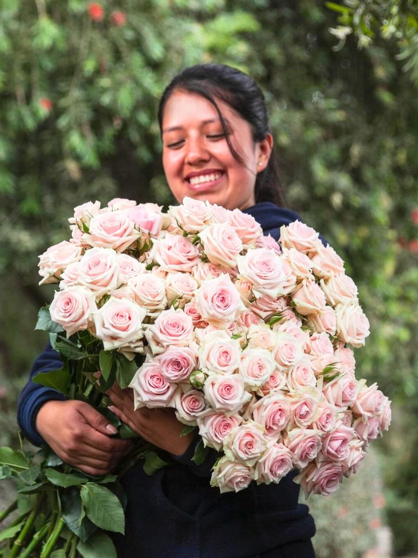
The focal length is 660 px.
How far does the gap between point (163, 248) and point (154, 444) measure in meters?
0.49

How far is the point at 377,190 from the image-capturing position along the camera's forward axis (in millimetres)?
4660

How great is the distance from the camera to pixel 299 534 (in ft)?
5.92

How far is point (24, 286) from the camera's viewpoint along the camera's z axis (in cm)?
478

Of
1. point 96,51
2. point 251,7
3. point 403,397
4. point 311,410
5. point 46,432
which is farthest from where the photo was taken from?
point 403,397

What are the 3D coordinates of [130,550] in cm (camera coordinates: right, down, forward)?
(-21, 73, 177)

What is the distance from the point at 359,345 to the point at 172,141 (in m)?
0.95

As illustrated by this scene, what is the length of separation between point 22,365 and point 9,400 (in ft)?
3.36

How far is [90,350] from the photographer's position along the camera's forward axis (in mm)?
1611

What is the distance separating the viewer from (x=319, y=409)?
1516 millimetres

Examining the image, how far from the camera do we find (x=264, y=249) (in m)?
1.60

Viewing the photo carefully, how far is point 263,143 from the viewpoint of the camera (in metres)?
2.36

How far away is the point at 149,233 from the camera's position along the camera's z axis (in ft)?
5.58

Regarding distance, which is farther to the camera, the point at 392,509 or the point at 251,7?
the point at 392,509

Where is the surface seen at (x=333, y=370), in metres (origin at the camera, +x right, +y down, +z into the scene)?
(0.29, 0.22, 1.57)

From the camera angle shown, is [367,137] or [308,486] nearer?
[308,486]

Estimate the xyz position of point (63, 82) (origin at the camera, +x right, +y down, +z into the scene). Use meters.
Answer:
(-0.82, -1.10, 3.71)

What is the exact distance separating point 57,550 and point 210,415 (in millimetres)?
621

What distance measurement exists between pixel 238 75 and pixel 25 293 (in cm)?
320

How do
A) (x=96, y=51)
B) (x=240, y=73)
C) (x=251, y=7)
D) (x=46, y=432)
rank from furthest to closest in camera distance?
1. (x=251, y=7)
2. (x=96, y=51)
3. (x=240, y=73)
4. (x=46, y=432)

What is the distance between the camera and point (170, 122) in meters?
2.18

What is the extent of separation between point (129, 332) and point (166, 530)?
0.61 meters

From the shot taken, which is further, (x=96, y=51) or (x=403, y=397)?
(x=403, y=397)
